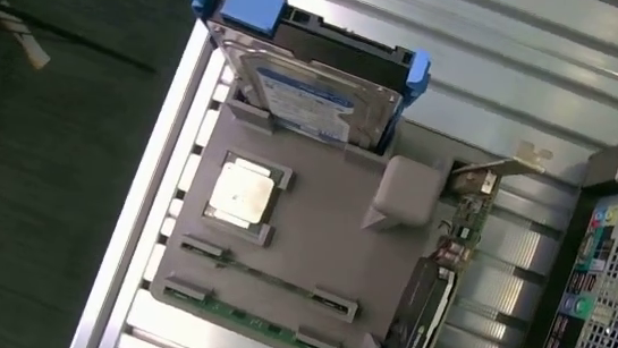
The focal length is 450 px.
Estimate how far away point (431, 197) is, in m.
0.220
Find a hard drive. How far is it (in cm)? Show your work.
Location: (330, 84)
Edges: (209, 31), (403, 109)
Apparent size = √((403 − 209)² + (109 − 31)²) = 209 px
Real size ≈ 10.7 cm
Depth = focal length × real size ÷ apparent size = 450 × 10.7 ÷ 209 = 23.0 cm
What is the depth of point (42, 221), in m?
1.241
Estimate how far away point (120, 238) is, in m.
0.370
